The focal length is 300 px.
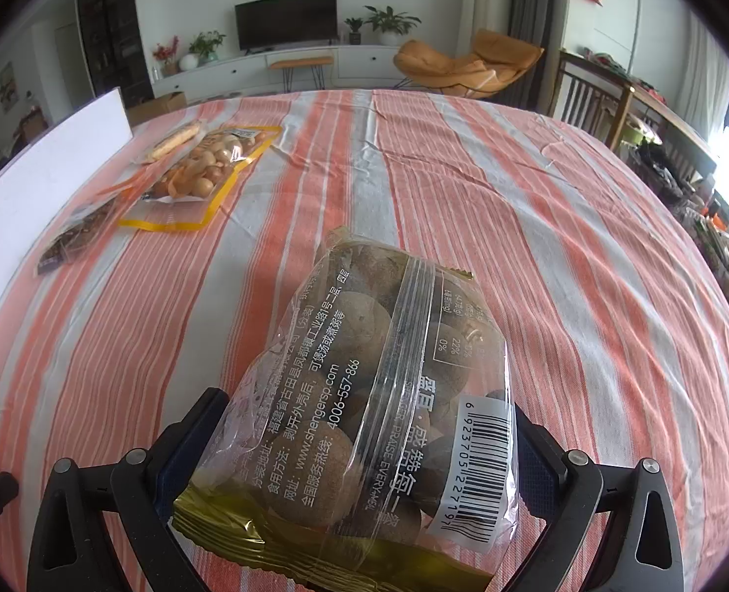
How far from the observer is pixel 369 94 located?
346 mm

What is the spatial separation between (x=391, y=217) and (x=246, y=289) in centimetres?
9.1

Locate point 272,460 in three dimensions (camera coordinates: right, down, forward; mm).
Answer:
(-21, 37, 59)

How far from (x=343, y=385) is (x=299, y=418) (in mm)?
14

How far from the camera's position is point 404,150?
9.11 inches

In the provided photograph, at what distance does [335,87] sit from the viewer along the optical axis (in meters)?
1.942

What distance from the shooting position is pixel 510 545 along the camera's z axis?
0.232 ft

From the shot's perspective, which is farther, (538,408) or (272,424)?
(538,408)

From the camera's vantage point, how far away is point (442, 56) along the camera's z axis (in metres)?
1.346

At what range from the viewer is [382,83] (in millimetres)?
1918

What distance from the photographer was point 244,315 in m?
0.126

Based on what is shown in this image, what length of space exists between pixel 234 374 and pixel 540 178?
0.274m

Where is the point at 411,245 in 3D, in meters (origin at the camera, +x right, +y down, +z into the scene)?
(0.025, -0.027, 0.158)

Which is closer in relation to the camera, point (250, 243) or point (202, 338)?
point (202, 338)

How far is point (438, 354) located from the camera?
8.1 centimetres

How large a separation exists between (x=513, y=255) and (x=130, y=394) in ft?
0.690

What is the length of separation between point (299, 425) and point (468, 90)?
1.672 m

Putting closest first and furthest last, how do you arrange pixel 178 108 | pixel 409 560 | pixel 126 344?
pixel 409 560, pixel 126 344, pixel 178 108

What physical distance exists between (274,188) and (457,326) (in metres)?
0.159

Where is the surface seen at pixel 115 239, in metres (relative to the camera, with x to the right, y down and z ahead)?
(-0.181, -0.045, 0.164)

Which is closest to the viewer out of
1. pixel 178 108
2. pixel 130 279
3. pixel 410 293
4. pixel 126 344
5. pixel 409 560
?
pixel 409 560

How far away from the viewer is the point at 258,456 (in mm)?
59

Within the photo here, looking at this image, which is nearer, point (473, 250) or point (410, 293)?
point (410, 293)
